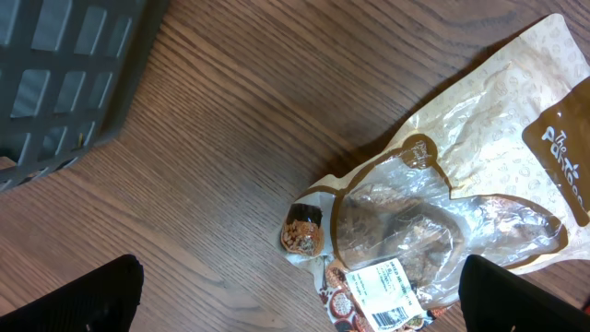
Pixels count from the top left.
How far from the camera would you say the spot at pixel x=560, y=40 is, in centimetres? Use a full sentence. The spot at pixel x=560, y=40 sits 17.8 centimetres from the camera.
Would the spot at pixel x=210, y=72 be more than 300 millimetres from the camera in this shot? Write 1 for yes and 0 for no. 0
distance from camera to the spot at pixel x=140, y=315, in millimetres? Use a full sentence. In camera coordinates, the spot at pixel x=140, y=315 has a depth of 296 millimetres.
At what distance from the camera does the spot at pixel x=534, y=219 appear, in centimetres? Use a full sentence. From where the picture was taken, the spot at pixel x=534, y=219 is about 17.9 centimetres away.
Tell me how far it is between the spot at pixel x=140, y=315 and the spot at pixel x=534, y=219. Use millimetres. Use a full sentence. The spot at pixel x=140, y=315 and the spot at pixel x=534, y=219 sit about 342 millimetres from each other.
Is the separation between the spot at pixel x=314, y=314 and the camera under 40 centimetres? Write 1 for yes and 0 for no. 1
